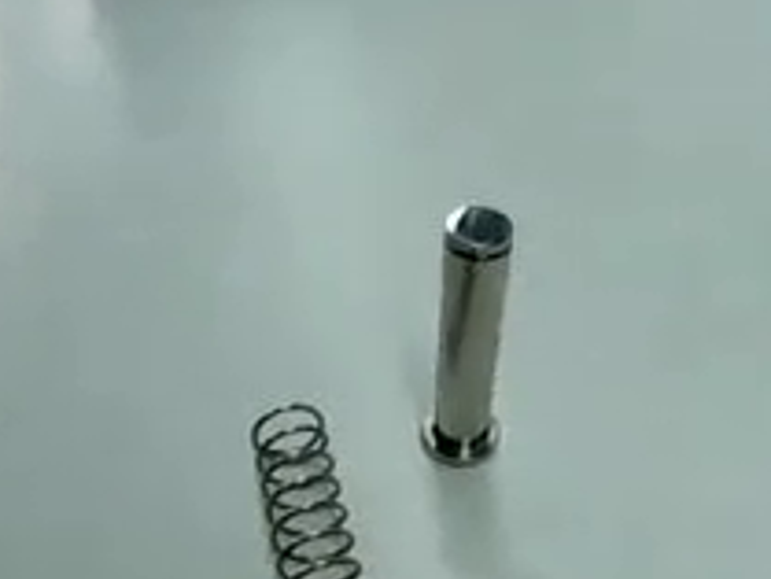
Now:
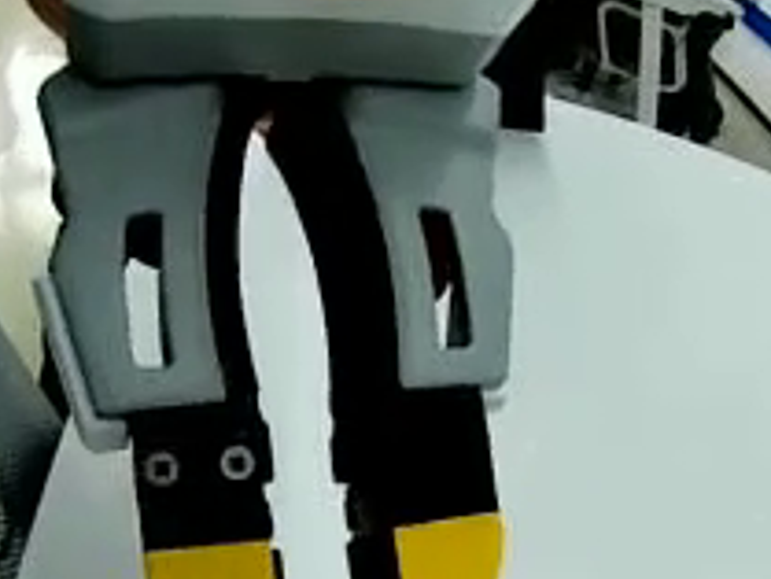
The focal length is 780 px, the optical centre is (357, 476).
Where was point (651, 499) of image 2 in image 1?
[576, 121]
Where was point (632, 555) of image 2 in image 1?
[567, 177]
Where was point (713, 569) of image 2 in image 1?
[692, 175]
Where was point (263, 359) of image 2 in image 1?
[42, 134]
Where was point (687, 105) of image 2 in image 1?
out of view
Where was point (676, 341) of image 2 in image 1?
out of view
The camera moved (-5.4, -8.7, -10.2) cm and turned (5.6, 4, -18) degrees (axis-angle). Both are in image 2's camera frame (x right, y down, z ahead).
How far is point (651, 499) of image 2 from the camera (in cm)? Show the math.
In image 1: (576, 121)
Lens distortion: too large to triangulate
Estimated depth ≈ 37.2 cm
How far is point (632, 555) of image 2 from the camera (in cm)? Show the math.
In image 1: (567, 177)
Lens distortion: too large to triangulate
Estimated depth ≈ 34.8 cm
